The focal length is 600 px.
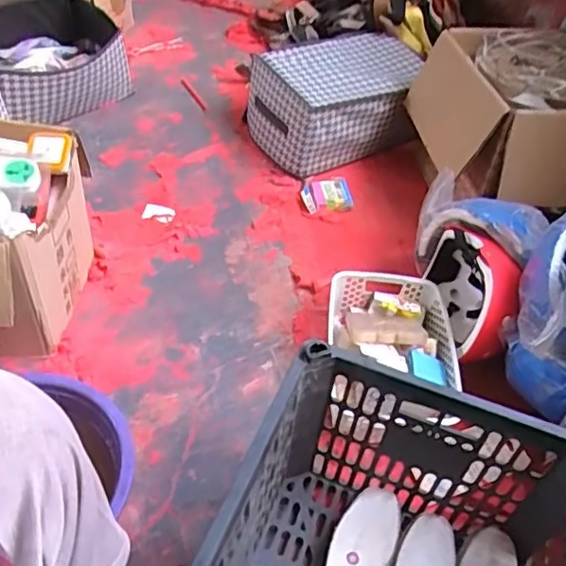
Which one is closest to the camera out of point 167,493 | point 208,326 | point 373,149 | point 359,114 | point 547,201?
point 167,493

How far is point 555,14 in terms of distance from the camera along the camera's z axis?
1.58 meters

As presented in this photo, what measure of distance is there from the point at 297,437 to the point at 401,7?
1.20 metres

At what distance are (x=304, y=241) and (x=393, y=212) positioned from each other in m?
0.25

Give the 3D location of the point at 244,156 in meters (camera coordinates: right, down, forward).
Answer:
(-0.094, -0.310, 1.470)

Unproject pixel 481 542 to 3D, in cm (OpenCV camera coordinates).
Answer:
(25.0, 32.8, 75.7)

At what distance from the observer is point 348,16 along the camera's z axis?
5.466ft

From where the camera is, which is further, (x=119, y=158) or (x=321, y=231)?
(x=119, y=158)

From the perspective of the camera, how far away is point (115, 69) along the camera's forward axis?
1.49 meters

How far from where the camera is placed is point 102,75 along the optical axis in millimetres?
1482

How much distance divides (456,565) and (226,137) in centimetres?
112.2

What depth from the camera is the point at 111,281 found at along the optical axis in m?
1.12

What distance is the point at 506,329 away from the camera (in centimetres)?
90.7

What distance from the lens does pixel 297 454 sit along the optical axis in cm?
79.8

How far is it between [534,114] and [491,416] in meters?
0.62

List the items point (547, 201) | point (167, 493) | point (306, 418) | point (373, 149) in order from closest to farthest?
1. point (306, 418)
2. point (167, 493)
3. point (547, 201)
4. point (373, 149)

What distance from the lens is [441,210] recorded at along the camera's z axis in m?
1.07

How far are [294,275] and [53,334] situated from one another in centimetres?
45.0

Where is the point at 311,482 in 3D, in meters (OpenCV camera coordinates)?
(0.041, 0.280, 0.842)

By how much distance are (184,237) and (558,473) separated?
830 millimetres

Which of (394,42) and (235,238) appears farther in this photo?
(394,42)

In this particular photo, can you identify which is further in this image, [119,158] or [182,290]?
[119,158]

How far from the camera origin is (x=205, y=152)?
1465 millimetres
